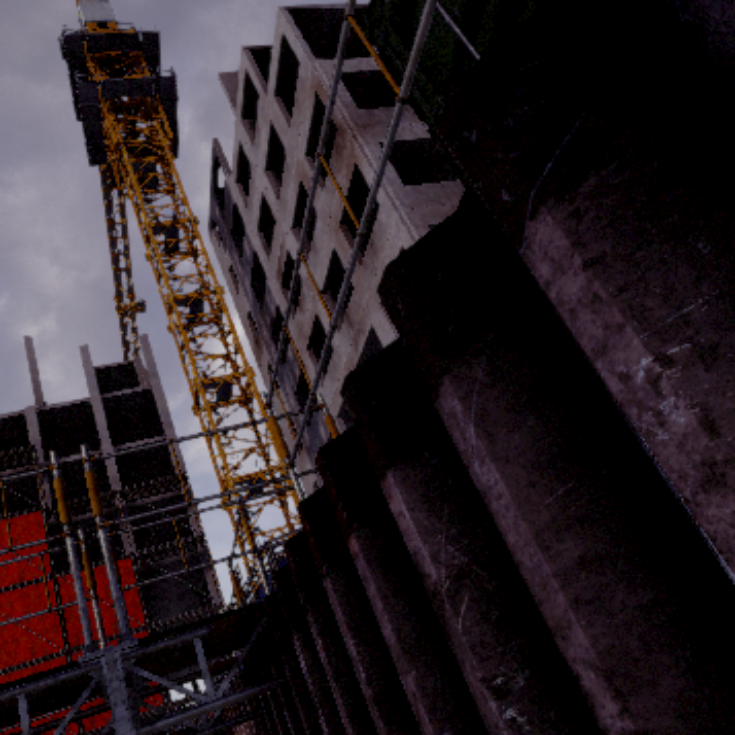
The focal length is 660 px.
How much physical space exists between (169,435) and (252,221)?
48.2 ft

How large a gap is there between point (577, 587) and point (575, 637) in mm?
96

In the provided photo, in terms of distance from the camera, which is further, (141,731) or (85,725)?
(85,725)

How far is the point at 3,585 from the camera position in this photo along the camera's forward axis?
1248 inches

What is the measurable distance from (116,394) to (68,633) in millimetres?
15960

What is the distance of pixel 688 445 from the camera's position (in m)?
0.98

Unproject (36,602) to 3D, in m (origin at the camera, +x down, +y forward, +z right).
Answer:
(12.00, 31.66, -17.01)

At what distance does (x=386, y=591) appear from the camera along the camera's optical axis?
7.28 ft

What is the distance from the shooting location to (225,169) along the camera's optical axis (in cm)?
3885

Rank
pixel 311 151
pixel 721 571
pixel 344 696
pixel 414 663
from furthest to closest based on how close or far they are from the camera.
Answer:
pixel 311 151, pixel 344 696, pixel 414 663, pixel 721 571

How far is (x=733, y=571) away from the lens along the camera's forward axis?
3.11 feet

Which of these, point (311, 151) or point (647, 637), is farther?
point (311, 151)

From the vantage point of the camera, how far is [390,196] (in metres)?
21.8

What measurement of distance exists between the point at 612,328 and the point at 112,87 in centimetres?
4231

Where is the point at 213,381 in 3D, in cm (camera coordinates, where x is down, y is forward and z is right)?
(66, 2897, -700)

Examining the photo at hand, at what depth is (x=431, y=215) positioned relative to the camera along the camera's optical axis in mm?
21446

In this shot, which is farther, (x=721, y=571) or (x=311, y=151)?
(x=311, y=151)

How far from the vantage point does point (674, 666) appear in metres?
1.18

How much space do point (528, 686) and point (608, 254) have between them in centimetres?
109

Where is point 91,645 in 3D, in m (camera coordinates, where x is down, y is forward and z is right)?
(1.67, 3.73, -1.66)

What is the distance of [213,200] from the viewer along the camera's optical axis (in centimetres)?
4310

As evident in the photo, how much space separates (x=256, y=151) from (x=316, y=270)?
848 centimetres

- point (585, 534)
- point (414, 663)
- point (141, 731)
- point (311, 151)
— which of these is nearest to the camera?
point (585, 534)
